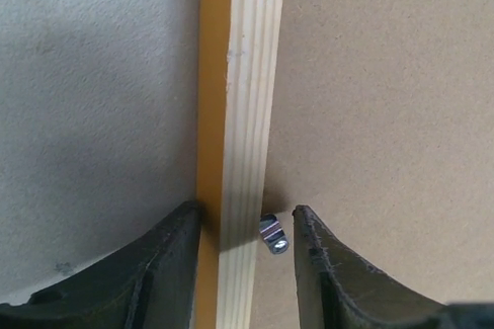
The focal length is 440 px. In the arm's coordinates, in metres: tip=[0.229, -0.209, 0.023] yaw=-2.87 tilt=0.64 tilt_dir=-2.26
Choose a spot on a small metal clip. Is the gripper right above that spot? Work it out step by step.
Small metal clip: pixel (273, 235)
Spot straight below the gripper: (246, 211)
Offset right in the picture ≈ 0.008 m
Offset up in the picture ≈ -0.011 m
Picture right, in the arm's axes = (cos(yaw), sin(yaw)) = (cos(-2.87), sin(-2.87)) = (-0.963, -0.268)
Picture up, in the arm's axes = (-sin(yaw), cos(yaw)) = (0.268, -0.963)
Move = offset right × picture right + offset up × picture up = 0.008 × (-0.963, -0.268) + (-0.011) × (0.268, -0.963) = (-0.011, 0.008) m
Goal = tip + move = (0.229, -0.209) + (-0.011, 0.008) = (0.218, -0.201) m
Distance to move = √((-0.011)² + 0.008²) = 0.014 m
Lined up (within 0.02 m)? 0.014 < 0.02, so yes
